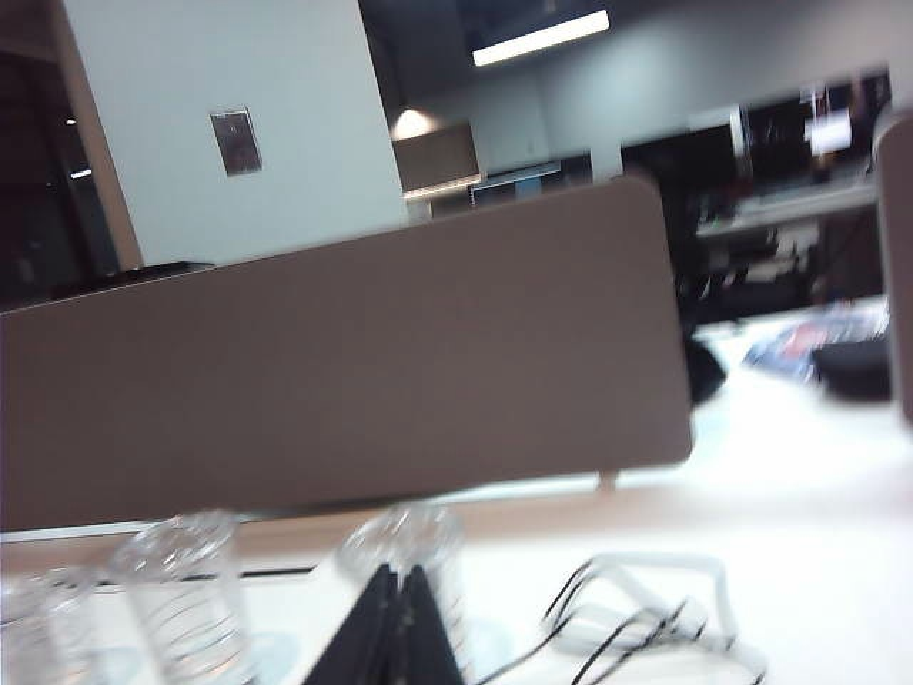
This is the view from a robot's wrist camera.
Q1. to reach the cup @ (179,571) do the jaws go right?
A) No B) Yes
A1. A

Q2. With 32 cm more along my pointing direction, would I still be short of the cup @ (179,571)?
A) Yes B) No
A2. B

